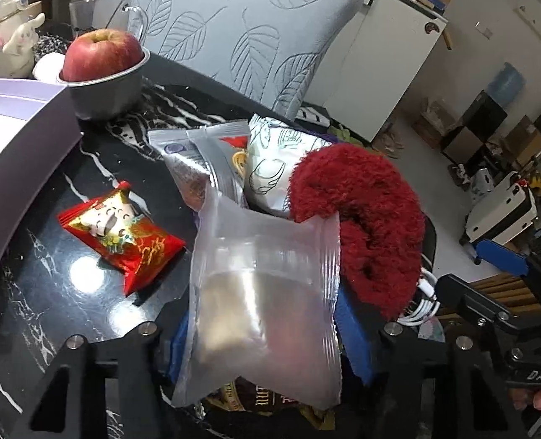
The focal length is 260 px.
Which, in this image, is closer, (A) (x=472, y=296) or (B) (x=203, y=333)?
(B) (x=203, y=333)

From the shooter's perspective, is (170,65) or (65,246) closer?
(65,246)

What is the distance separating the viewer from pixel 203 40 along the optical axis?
0.360 m

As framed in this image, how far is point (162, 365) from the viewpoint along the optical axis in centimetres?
6.4

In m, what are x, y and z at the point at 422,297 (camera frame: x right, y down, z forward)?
(0.126, 0.065, 0.179)

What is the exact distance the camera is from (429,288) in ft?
0.554

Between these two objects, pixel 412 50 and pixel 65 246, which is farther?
pixel 412 50

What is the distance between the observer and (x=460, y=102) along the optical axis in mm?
1788

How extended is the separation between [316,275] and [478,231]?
1.873 meters

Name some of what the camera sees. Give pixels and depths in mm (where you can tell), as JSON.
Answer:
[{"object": "black marble table", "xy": [59, 284], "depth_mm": 123}, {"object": "leaf-patterned chair", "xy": [243, 20], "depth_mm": 330}, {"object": "red snack packet", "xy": [122, 234], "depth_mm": 123}, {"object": "clear zip bag", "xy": [264, 305]}, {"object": "apple", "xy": [105, 71], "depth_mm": 154}]

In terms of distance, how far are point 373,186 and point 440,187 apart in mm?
2015

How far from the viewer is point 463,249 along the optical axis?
4.562 feet

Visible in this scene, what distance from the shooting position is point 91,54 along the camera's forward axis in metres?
0.140

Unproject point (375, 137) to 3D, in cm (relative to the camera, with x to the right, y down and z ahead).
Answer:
(70.8, -54.8, 156.4)

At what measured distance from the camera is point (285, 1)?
29.7 cm

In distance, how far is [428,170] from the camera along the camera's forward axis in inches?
68.46

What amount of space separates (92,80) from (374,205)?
0.755 feet

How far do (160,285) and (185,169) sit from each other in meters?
0.075
